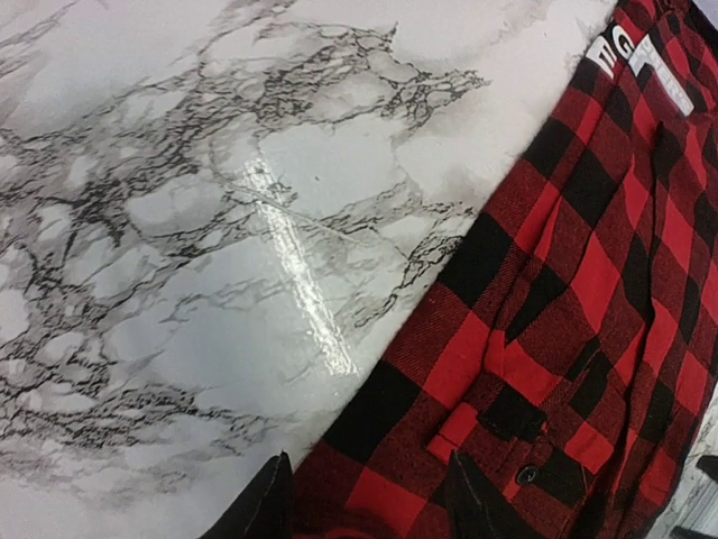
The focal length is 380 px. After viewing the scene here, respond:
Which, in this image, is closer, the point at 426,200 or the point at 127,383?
the point at 127,383

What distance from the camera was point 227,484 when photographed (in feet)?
0.425

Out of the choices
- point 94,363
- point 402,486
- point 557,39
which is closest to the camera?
point 94,363

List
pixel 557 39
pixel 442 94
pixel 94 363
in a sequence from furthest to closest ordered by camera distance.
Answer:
1. pixel 557 39
2. pixel 442 94
3. pixel 94 363

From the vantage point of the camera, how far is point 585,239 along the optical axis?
0.558ft

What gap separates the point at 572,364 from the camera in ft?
0.522

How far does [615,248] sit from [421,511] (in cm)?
16.4

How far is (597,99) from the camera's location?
0.616 feet

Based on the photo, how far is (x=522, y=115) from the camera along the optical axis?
18.1cm

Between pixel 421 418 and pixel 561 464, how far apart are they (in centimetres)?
8.3

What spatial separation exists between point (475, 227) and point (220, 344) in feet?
0.384

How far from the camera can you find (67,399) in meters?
0.115

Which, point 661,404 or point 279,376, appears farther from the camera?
point 661,404

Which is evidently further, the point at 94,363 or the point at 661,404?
the point at 661,404

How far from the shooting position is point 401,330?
152 millimetres

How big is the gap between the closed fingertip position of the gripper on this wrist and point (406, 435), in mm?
54

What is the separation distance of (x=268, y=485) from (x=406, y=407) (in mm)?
79

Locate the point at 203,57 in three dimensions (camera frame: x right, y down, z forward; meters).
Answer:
(-0.073, -0.098, 0.140)

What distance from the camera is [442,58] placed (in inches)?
6.73

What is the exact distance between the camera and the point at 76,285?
0.120m

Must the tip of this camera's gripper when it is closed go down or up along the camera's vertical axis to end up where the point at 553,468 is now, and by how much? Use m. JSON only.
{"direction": "down", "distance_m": 0.041}

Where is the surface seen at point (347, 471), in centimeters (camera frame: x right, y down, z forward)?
(-0.7, 7.7, 13.6)

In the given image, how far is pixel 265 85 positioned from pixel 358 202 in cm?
6.7

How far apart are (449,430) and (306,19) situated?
0.197 metres

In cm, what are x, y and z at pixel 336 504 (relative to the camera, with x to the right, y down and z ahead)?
(-1.2, 9.1, 13.3)

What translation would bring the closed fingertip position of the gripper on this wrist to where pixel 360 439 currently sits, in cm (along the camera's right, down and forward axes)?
(-0.3, 1.1, 4.6)

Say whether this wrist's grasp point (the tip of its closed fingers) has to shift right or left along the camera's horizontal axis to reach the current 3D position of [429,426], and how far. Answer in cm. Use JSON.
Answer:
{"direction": "right", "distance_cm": 2.5}
